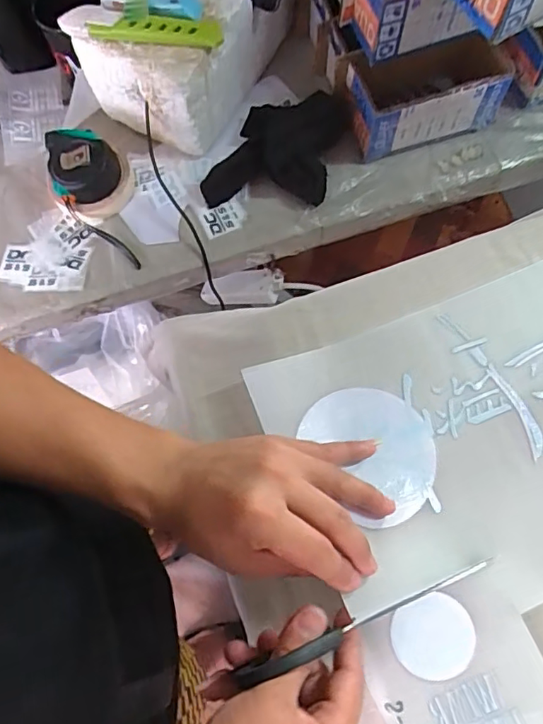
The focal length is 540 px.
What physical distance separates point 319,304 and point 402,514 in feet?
0.548

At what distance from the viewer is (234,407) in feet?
1.359

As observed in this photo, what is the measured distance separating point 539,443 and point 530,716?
0.559ft

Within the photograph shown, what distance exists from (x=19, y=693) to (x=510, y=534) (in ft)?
0.989

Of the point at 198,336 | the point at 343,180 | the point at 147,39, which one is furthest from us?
the point at 343,180

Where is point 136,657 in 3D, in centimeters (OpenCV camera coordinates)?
(-9.9, 21.7, 39.4)

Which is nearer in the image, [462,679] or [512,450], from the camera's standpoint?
[462,679]

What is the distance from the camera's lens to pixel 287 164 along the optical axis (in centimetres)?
58.4

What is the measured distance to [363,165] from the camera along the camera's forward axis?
0.608m

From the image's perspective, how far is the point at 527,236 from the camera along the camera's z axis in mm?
431

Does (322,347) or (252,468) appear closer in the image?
(252,468)

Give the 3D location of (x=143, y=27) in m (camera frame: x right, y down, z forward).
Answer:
(-0.126, -0.329, 0.528)

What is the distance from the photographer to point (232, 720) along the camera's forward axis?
0.879 feet

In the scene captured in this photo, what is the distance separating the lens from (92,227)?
603 millimetres

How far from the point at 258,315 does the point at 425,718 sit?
0.964 feet

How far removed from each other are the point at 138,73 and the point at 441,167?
1.116 feet

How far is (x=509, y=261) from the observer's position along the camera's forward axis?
425mm

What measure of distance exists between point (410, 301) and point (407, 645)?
0.241 m

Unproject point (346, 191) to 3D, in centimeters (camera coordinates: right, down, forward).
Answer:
(8.4, -19.0, 59.9)

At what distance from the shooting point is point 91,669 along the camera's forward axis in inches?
12.94

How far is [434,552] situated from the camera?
35.2cm

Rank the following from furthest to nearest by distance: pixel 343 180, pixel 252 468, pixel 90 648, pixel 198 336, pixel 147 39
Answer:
pixel 343 180 → pixel 147 39 → pixel 198 336 → pixel 90 648 → pixel 252 468

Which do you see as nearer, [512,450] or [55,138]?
[512,450]
